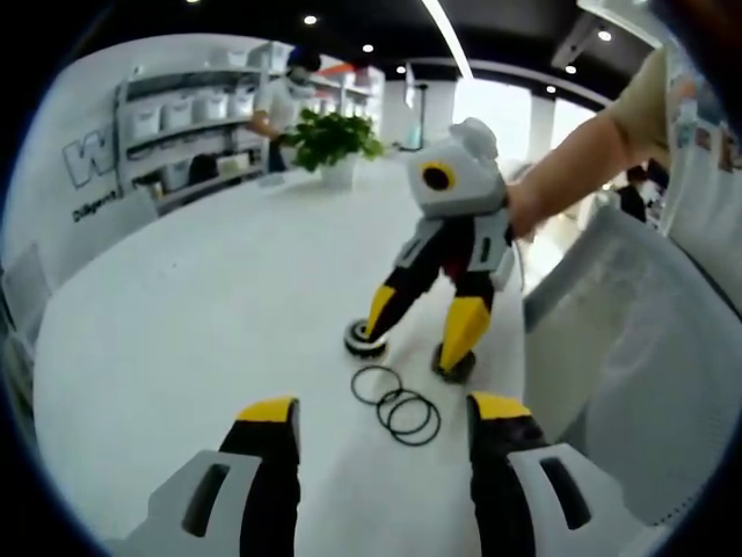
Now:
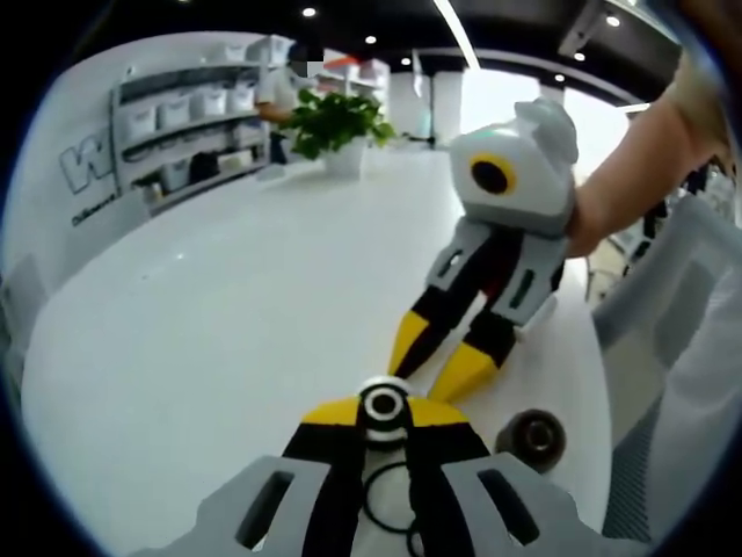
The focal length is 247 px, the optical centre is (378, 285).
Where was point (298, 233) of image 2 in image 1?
[304, 235]
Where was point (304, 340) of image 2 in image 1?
[314, 302]
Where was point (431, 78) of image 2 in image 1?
[423, 90]
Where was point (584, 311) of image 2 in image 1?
[517, 293]
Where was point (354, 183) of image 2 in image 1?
[347, 193]
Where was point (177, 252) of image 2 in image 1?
[200, 246]
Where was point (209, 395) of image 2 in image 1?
[250, 335]
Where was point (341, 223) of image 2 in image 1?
[337, 228]
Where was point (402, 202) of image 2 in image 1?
[386, 212]
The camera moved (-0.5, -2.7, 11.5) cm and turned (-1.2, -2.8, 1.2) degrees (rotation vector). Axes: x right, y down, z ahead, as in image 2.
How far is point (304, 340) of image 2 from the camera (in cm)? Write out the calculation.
Match in image 1: (314, 302)
Lens distortion: small
Corrected for the turn = (314, 302) rotated by (1.2, 2.8, -1.2) degrees = (327, 298)
Parallax in y = 298 - 340 = -42 px
Pixels from centre = 298 - 285 = 13 px
Depth = (focal length · move down - pixels from centre · move ahead) / parallax = (247 · (-2.7) - 13 · 11.5) / (-42) = (-666.9 - 149.5) / (-42) = -816.4 / (-42) = 19.4 cm
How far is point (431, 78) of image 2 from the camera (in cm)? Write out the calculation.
Match in image 1: (423, 90)
Lens distortion: too large to triangulate
Depth by eye ≈ 146.5 cm
